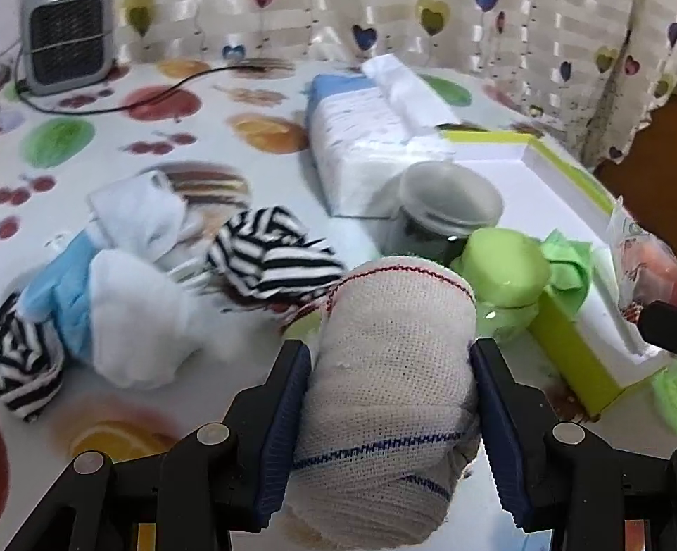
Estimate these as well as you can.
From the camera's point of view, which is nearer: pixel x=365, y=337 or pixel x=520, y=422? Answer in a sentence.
Of pixel x=365, y=337 and pixel x=520, y=422, the one in front from the camera's view is pixel x=520, y=422.

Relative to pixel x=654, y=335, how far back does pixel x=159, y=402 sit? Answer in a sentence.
The range offset of pixel x=159, y=402 beyond pixel x=654, y=335 is 64 millimeters.

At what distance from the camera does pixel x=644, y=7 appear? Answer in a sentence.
The camera is separated from pixel x=644, y=7 by 666 millimeters.

